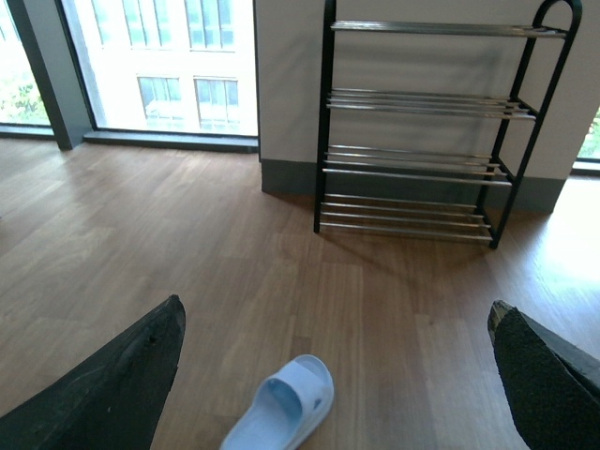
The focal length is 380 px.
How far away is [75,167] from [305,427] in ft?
4.739

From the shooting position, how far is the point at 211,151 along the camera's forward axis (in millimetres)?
1627

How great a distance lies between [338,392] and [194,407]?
0.242m

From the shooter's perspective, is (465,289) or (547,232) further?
(547,232)

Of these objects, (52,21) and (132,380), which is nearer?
(132,380)

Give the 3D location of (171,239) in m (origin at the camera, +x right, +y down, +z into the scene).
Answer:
(-0.357, 0.026, 1.033)

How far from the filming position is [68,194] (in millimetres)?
1299

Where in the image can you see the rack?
[418, 169]

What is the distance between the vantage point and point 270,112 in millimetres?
1124

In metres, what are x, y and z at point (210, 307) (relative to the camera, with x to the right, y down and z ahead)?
(-0.192, 0.167, 0.801)

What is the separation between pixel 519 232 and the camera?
1035 mm

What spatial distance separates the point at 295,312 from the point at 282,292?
7.0cm

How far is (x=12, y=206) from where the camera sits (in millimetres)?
1218

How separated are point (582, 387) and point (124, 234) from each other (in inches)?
44.37

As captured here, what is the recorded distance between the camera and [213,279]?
0.878m

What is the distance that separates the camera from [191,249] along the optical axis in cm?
98.5

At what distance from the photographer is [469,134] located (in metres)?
1.099

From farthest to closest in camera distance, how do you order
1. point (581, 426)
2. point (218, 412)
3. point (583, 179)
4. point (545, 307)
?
1. point (583, 179)
2. point (545, 307)
3. point (218, 412)
4. point (581, 426)
